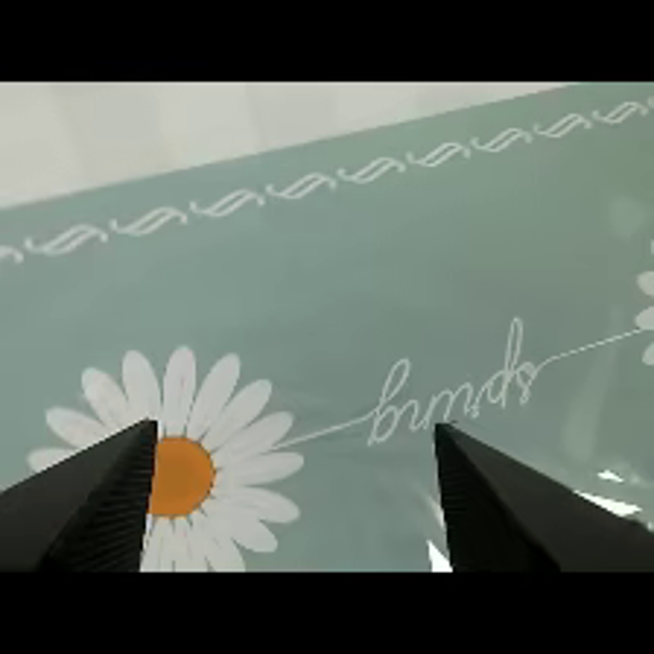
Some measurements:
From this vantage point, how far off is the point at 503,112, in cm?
The point at 503,112 has a depth from the camera of 34.3 cm.

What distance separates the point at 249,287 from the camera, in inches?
From the lens, the point at 249,287 is about 12.5 in away.

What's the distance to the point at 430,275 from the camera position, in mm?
From where the picture was taken, the point at 430,275 is about 341 mm away.

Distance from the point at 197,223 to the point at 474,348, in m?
As the crow flies, the point at 474,348 to the point at 197,223 is 0.150 m.

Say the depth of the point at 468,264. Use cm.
The distance between the lens and the point at 468,264 is 34.7 cm.

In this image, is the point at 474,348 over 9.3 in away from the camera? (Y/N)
Y

